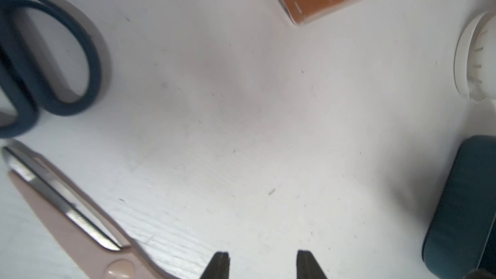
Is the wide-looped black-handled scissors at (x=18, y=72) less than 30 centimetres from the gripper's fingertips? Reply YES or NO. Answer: YES.
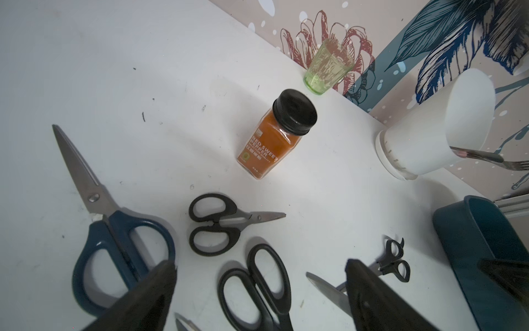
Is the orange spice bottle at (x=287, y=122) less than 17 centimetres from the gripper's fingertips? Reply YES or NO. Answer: YES.
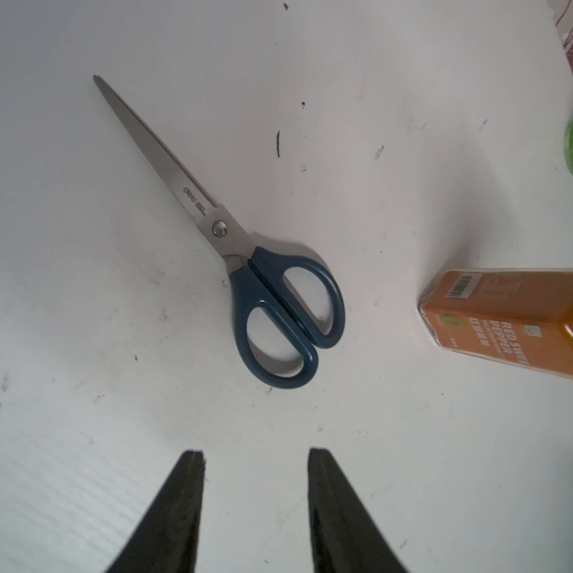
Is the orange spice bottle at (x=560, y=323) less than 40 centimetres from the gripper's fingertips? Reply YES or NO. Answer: YES.
